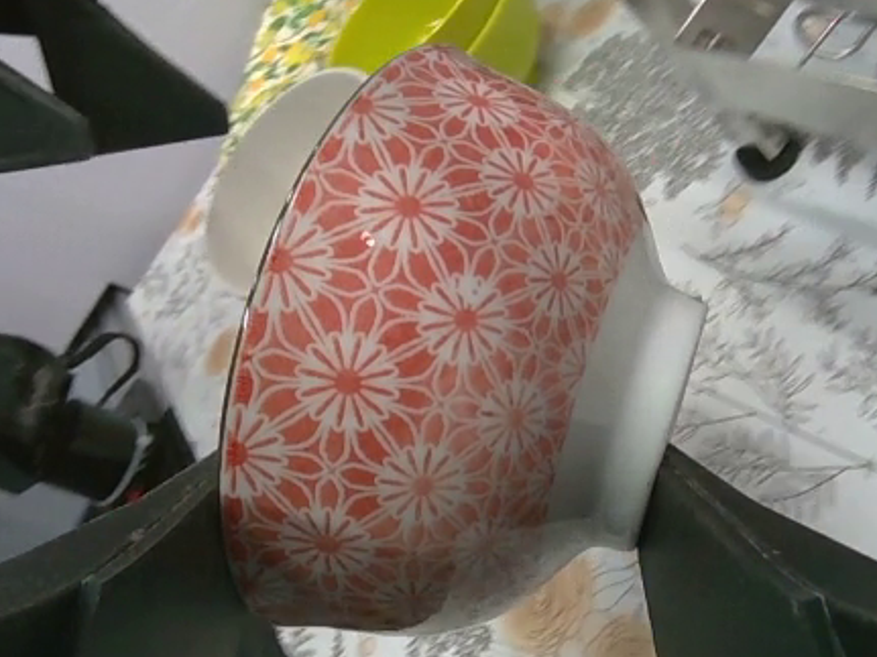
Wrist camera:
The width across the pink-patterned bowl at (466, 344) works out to 7 centimetres.
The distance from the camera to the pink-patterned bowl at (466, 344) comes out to 11 centimetres.
